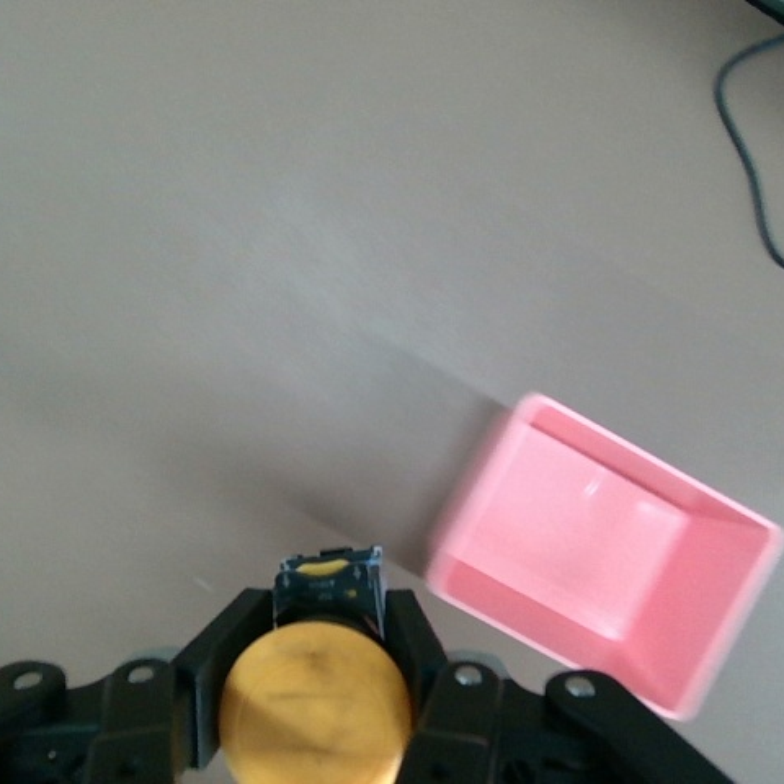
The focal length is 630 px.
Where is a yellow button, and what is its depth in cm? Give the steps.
Location: (316, 711)
Opposite edges: (222, 702), (409, 702)
Size in pixels = 409 - 222 = 187 px
Physical size ≈ 3.7 cm
Depth = focal length * physical size / size in pixels = 630 * 3.7 / 187 = 12.5 cm
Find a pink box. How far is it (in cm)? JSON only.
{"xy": [577, 543], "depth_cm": 37.3}
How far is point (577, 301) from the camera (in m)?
0.37
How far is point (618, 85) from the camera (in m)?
0.37
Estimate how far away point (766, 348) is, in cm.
37.7
